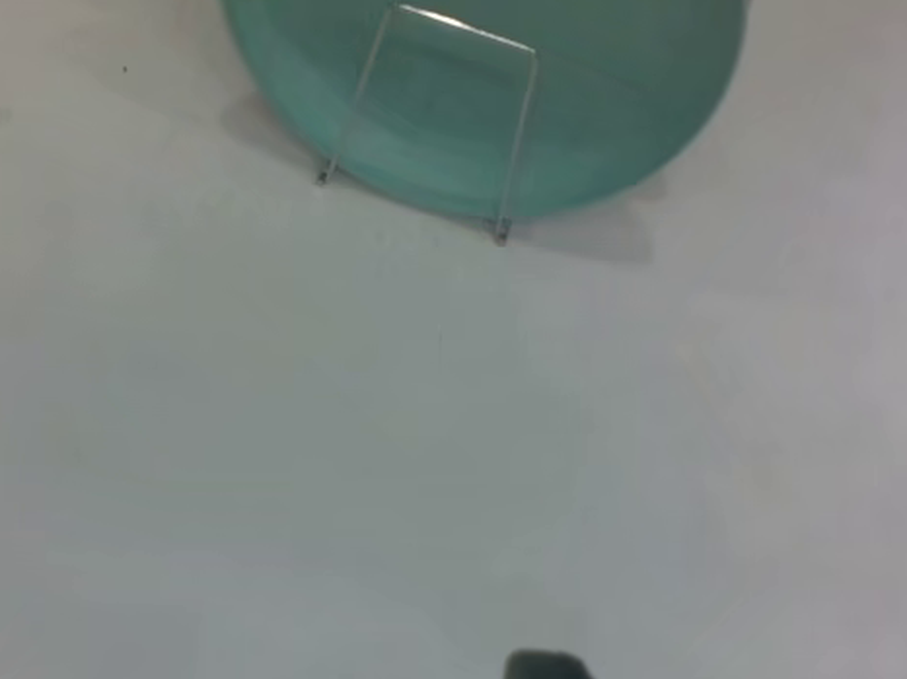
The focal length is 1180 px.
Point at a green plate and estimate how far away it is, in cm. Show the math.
Location: (604, 47)
Edges: (269, 105), (719, 105)
Apparent size = 719 - 269 = 450 px
Physical size ≈ 18.6 cm
Depth = focal length × physical size / apparent size = 1180 × 18.6 / 450 = 48.8 cm
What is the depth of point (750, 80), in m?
0.585
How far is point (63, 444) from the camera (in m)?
0.468
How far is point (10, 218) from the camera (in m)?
0.513
